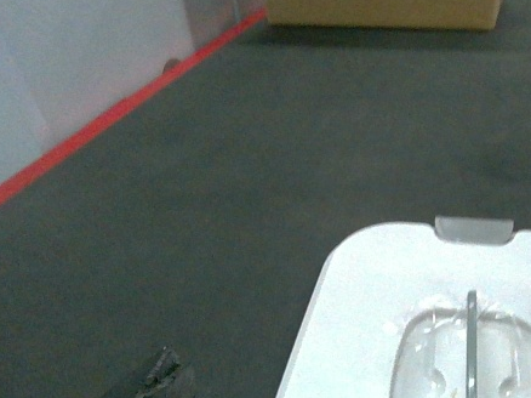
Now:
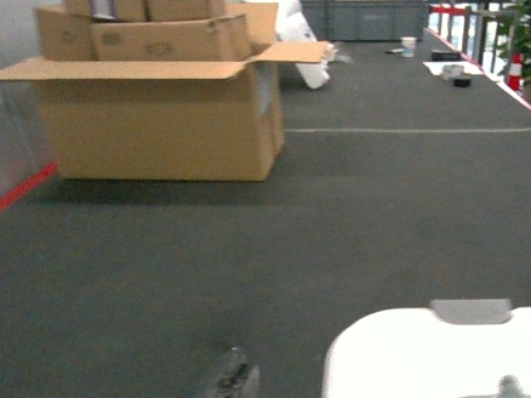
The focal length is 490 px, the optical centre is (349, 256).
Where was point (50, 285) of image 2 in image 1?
[283, 110]
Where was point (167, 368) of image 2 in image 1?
[442, 190]
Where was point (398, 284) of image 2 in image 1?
out of view
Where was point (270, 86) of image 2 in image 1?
out of view
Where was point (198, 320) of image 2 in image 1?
[462, 149]
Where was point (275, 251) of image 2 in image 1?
out of view
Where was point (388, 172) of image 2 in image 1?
out of view
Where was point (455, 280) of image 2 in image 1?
out of view
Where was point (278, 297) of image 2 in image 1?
out of view
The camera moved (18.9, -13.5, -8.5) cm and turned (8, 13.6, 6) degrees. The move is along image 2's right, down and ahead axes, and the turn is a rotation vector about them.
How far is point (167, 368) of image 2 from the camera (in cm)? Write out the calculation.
In image 1: (442, 190)
Lens distortion: small
With the camera's turn undone = (442, 190) rotated by (-8, -13.6, -6) degrees = (321, 256)
Parallax in x = 321 - 167 = 154 px
Pixels from centre = 321 - 349 = -28 px
Depth = (focal length * move right - pixels from centre * move ahead) / parallax = (490 * 18.9 - (-28) * (-8.5)) / 154 = (9261 - 238) / 154 = 9023 / 154 = 58.6 cm
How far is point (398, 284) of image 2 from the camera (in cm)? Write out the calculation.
In image 1: out of view, so can't triangulate
Depth by eye ≈ 73.3 cm
